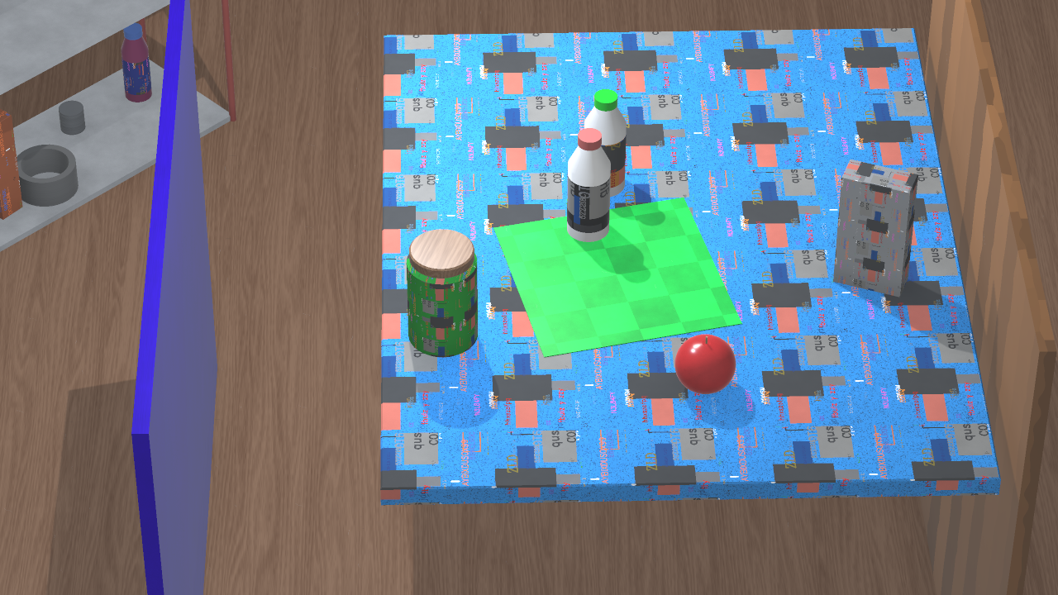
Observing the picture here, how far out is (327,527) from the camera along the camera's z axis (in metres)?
4.833

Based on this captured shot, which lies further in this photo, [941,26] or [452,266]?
[941,26]

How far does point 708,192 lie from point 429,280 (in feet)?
1.631

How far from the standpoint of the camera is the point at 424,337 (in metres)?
4.158

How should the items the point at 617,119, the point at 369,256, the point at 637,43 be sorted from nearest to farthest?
the point at 617,119 < the point at 637,43 < the point at 369,256

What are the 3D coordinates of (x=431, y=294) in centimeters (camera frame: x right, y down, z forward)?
(-11.7, -0.3, 410.7)

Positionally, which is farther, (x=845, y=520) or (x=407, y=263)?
(x=845, y=520)

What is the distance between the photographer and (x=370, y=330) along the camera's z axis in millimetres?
5154

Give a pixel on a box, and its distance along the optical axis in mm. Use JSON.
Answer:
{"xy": [874, 227], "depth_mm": 4211}

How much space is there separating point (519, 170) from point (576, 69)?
233mm

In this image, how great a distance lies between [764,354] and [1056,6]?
181.2cm

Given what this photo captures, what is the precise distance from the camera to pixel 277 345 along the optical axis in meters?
5.127

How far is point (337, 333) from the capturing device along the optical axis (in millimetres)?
5149

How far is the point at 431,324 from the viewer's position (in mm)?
4138

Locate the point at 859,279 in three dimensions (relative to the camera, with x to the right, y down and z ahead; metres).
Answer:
(0.415, -0.022, 4.273)

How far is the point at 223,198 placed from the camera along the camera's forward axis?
5.393m

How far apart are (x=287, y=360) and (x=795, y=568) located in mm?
856

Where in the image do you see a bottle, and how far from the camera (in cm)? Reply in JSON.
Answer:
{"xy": [588, 188], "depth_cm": 428.9}

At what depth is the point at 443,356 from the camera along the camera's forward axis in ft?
13.683
